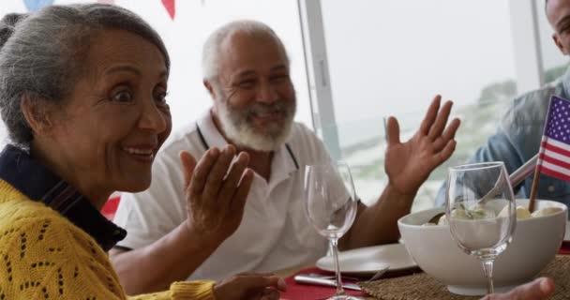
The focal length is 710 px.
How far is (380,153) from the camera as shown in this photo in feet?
12.0

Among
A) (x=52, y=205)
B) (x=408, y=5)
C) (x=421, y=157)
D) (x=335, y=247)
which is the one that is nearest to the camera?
(x=52, y=205)

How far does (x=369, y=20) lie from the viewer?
3.67 metres

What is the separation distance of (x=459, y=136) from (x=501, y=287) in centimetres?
262

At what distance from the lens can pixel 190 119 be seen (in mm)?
3217

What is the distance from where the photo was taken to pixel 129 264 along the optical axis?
167cm

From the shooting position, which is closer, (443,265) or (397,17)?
(443,265)

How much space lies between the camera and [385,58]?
370cm

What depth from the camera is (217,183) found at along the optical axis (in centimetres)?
145

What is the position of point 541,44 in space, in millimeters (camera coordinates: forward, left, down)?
(3736, -1357, -558)

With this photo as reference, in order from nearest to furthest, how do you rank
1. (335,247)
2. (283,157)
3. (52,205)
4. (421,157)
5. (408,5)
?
(52,205) → (335,247) → (421,157) → (283,157) → (408,5)

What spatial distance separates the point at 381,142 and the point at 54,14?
8.60 feet

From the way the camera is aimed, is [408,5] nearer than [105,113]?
No

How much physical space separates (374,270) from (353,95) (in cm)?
243

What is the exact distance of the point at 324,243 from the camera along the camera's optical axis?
204 centimetres

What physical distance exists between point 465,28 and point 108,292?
3.14m

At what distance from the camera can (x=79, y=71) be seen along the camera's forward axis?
1.09 m

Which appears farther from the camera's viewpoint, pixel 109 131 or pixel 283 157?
pixel 283 157

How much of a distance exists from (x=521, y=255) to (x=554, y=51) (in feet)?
9.46

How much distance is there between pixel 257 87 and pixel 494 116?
1875 mm

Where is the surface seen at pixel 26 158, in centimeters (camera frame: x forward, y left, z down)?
(105, 38, 1)

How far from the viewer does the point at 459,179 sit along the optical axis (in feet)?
3.11

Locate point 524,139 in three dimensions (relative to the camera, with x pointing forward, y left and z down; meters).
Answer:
(2.19, -0.74, -0.03)
